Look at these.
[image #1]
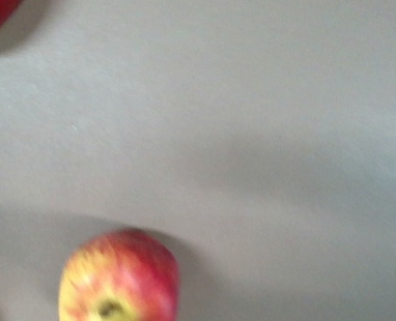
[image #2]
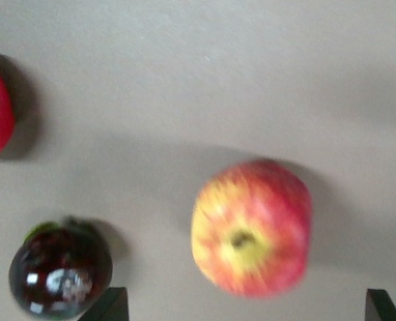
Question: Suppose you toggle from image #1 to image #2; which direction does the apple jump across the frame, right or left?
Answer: right

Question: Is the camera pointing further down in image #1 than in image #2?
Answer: no

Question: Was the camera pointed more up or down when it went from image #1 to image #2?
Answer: down

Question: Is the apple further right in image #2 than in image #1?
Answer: yes

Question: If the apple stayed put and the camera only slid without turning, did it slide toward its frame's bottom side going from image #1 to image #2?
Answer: yes

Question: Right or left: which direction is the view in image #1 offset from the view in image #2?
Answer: right

